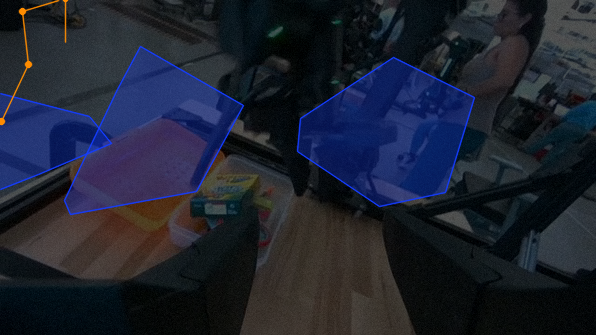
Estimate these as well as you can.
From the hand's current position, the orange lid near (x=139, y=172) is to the left.
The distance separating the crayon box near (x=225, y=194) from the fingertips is 33.4 cm.
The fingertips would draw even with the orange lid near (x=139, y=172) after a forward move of 33.9 cm.
